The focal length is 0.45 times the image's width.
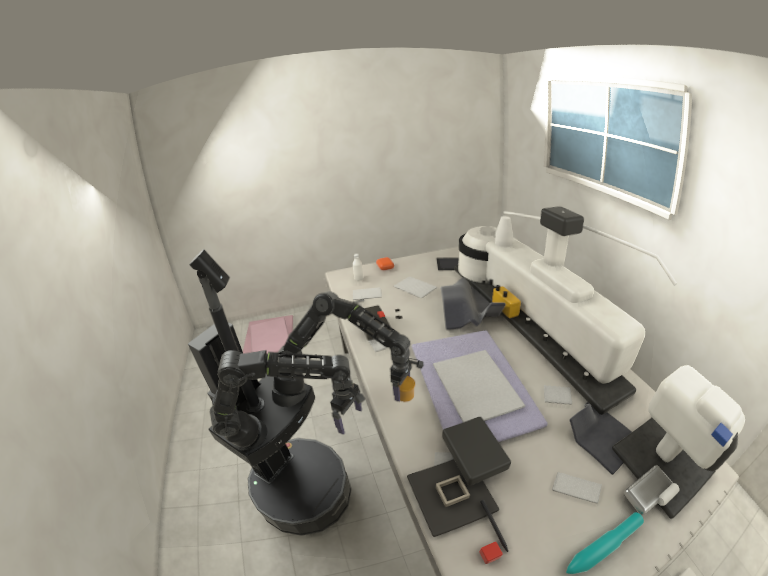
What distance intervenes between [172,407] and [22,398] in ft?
5.571

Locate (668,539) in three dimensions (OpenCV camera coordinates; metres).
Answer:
(1.046, 0.925, 0.716)

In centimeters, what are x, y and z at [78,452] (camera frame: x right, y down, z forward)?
(-151.9, 81.8, 110.2)

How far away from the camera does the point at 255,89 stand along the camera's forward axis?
2603mm

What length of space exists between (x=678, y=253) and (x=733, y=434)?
1608 mm

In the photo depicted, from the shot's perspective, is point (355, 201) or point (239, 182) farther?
point (355, 201)

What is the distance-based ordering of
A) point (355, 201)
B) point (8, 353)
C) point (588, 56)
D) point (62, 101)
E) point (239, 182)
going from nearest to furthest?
point (8, 353) < point (62, 101) < point (588, 56) < point (239, 182) < point (355, 201)

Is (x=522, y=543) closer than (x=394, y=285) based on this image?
Yes

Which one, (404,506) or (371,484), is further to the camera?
(371,484)

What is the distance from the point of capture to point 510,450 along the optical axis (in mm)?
1241

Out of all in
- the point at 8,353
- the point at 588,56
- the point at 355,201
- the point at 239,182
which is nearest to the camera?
the point at 8,353

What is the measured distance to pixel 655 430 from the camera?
112.3 cm

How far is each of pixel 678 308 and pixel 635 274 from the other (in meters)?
0.475

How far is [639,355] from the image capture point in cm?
230.4

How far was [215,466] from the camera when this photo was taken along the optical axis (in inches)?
79.23

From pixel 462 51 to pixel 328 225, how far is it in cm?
232.2

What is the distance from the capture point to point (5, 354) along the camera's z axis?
78.7 centimetres

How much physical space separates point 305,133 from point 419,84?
1.224m

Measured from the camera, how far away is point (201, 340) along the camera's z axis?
1254 mm

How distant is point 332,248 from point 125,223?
2.059 m

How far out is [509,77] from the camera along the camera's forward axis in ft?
10.085

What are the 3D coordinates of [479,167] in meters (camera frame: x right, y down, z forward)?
(1.069, -1.349, 3.617)

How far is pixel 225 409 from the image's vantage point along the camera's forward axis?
1.053m
